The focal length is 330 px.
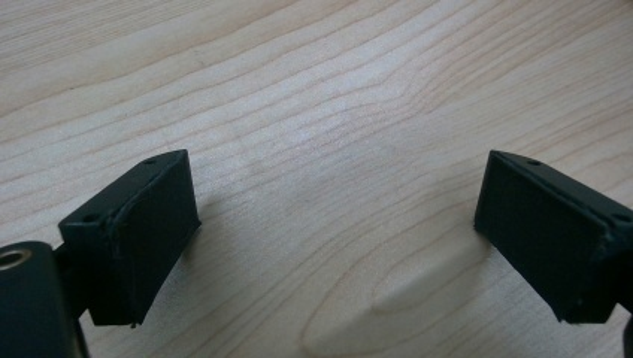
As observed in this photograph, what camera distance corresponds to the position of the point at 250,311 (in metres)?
0.093

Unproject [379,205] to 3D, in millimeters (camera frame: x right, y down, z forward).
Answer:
(20, 8, 105)

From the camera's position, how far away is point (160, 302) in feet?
0.305

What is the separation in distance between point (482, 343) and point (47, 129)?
0.514 feet

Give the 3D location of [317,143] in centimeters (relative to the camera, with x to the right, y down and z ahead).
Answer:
(0.0, -1.2, 11.3)

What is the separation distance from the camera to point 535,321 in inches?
3.65

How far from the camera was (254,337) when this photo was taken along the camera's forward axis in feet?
0.296

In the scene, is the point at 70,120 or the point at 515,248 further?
the point at 70,120

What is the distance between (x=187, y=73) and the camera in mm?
123

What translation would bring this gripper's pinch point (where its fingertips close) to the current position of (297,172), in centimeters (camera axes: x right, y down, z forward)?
(-1.1, 0.2, 0.1)

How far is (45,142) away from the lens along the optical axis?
11.1 cm

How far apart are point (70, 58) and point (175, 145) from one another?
5.9 centimetres

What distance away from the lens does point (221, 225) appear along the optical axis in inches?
4.00

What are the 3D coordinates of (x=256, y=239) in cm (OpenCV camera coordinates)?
(-1.9, 1.9, 10.0)

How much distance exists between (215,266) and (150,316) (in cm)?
2.2

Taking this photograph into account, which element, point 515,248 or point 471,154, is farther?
point 471,154

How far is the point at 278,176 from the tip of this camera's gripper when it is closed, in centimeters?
1.8

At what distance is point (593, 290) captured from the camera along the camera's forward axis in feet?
0.202

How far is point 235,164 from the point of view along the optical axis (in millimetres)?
110

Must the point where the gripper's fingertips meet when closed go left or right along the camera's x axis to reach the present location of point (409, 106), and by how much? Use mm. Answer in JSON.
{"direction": "right", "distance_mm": 30}

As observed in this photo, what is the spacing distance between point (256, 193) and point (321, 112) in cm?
3.8

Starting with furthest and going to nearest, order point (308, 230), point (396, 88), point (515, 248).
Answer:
1. point (396, 88)
2. point (308, 230)
3. point (515, 248)

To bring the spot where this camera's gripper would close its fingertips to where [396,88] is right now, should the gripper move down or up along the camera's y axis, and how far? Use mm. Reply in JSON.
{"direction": "up", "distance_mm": 30}

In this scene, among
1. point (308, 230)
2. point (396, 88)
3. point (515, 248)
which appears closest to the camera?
point (515, 248)

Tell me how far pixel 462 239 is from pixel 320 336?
5.2 cm
